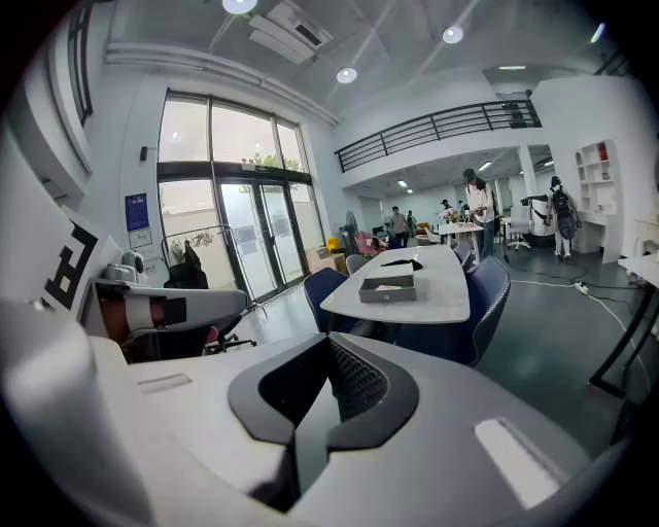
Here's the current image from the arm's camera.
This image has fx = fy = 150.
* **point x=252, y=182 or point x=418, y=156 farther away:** Point x=418, y=156.
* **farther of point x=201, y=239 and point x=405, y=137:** Point x=405, y=137.
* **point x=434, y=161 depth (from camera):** 3.06 metres.
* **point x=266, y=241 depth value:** 2.90 metres.
